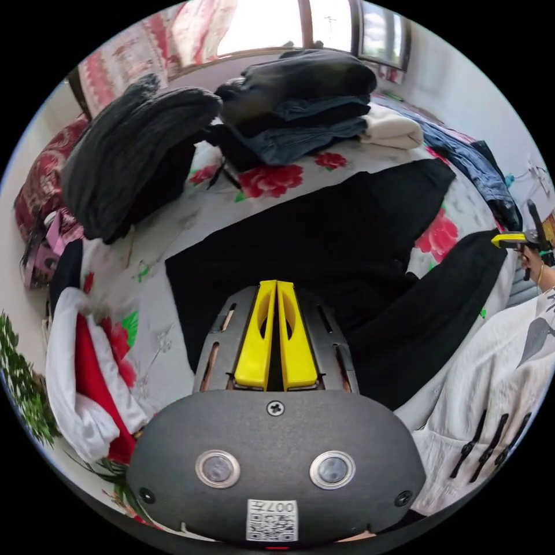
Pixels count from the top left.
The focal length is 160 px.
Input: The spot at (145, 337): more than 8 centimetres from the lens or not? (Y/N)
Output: Y
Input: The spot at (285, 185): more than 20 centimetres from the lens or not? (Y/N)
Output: Y
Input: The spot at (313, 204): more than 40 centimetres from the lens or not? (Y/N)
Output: N
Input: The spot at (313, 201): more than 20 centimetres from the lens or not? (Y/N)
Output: Y
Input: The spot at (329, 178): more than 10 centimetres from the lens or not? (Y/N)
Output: Y
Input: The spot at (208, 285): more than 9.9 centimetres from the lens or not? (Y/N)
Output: Y
